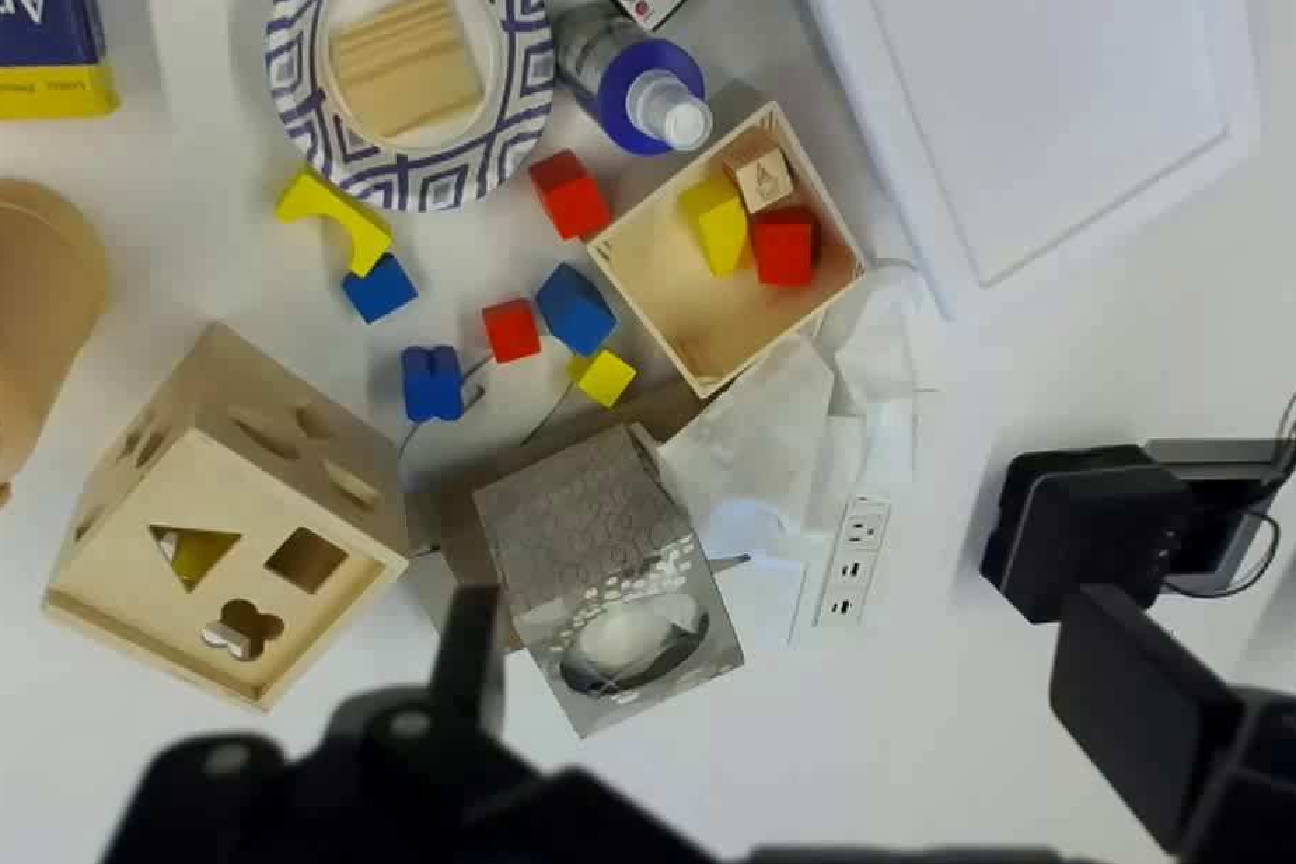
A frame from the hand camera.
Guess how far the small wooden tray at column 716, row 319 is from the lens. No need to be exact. 69 centimeters
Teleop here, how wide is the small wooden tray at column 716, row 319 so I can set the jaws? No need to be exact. 14 centimeters
